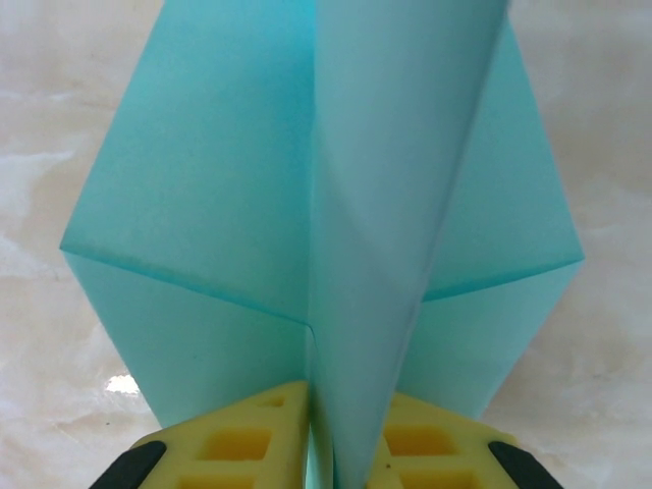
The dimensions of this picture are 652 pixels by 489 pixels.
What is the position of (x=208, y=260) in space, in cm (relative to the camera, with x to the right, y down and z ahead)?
(-2.7, 0.3, 9.0)

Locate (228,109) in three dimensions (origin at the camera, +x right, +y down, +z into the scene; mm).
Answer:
(-21, -30, 87)

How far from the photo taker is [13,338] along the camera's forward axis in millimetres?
98

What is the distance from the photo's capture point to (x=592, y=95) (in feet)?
0.271

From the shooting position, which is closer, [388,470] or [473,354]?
[388,470]

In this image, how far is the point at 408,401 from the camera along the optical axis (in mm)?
77

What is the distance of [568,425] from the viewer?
0.317 feet

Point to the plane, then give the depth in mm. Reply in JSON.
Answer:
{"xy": [246, 204], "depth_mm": 89}

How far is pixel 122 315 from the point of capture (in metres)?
0.092

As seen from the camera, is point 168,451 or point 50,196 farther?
point 50,196

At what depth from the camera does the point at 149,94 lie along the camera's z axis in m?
0.086

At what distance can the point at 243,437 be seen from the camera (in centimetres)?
7.0

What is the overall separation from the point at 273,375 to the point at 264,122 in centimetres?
5.8

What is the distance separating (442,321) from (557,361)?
0.029 meters

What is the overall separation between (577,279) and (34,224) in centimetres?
12.6

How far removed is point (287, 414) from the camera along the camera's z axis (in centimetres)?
7.3

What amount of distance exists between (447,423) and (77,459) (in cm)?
9.5
